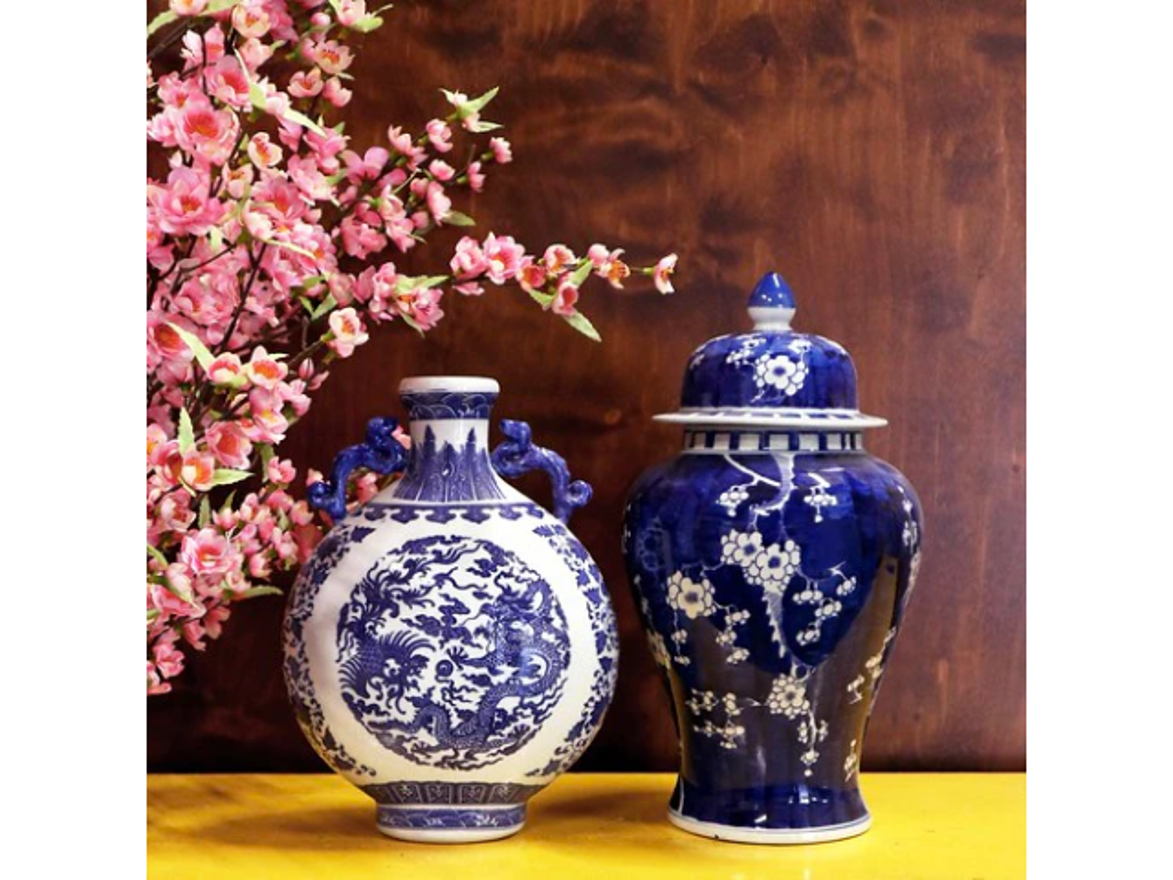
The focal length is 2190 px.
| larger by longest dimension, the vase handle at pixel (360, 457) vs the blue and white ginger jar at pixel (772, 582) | the blue and white ginger jar |
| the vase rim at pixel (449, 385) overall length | 0.06 m |
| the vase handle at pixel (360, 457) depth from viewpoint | 1.42 m |
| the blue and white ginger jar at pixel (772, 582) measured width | 0.18 m |
